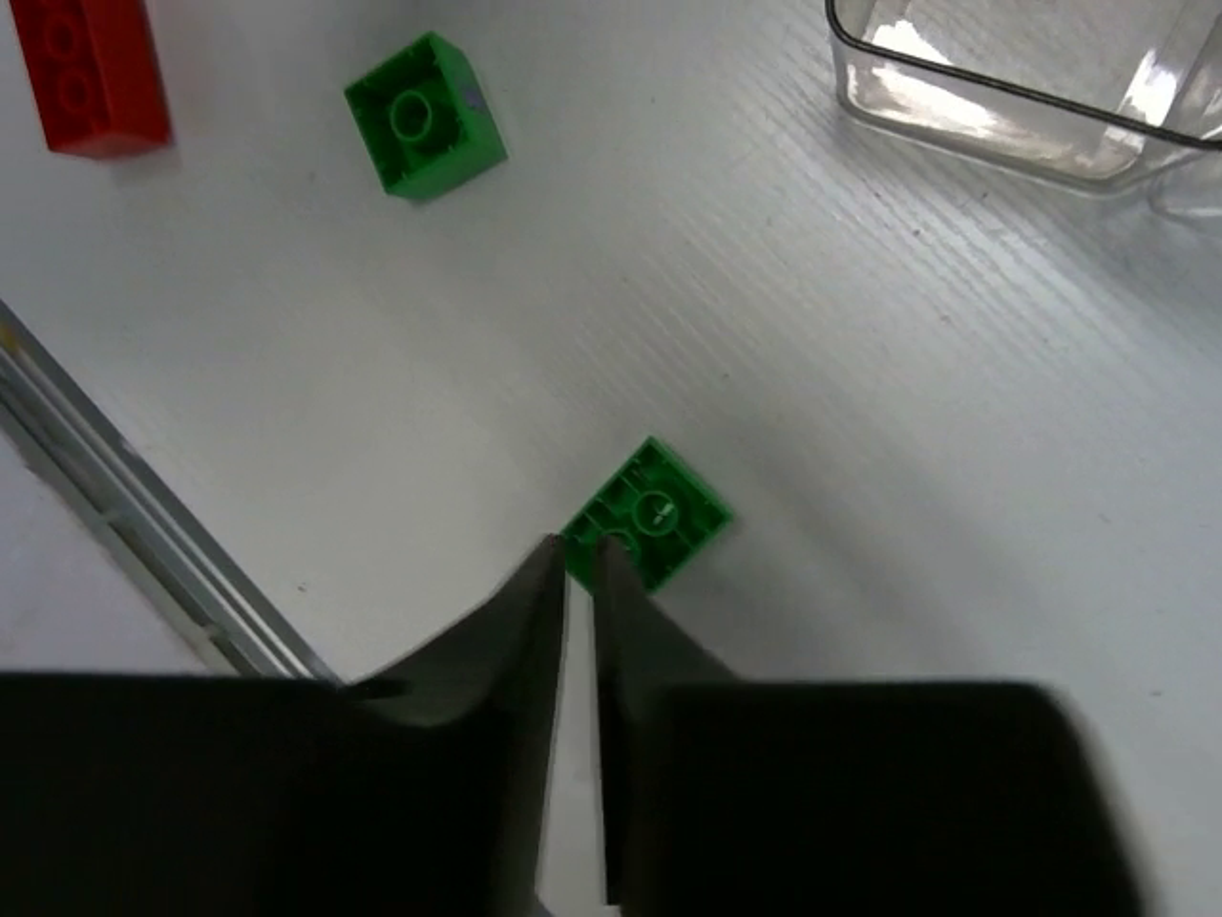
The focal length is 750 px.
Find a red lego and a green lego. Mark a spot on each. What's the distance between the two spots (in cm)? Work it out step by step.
Red lego: pixel (90, 62), depth ~ 23.5 cm
Green lego: pixel (422, 113), depth ~ 21.1 cm
Gap across the image ~ 11.6 cm
Depth gap = 23.5 - 21.1 = 2.4 cm
Total distance = sqrt(gap across the image**2 + depth gap**2) = sqrt(11.6**2 + 2.4**2) = 11.8 cm
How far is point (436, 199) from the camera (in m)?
0.231
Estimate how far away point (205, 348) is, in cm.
27.0
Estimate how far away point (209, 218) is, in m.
0.258
